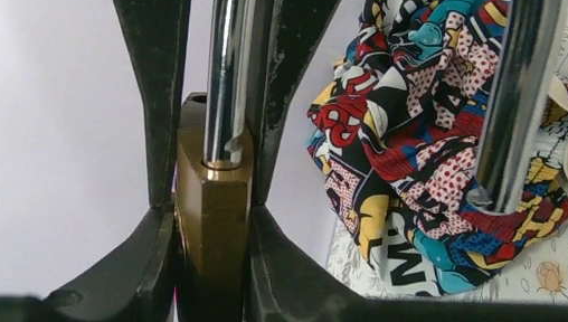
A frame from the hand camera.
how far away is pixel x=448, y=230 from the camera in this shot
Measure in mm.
351 millimeters
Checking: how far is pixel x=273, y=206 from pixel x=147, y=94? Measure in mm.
548 millimeters
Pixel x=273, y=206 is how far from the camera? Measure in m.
0.650 meters
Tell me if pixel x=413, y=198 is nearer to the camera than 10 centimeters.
no
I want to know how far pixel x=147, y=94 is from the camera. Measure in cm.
10.7 centimeters
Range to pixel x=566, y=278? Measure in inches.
12.8 inches
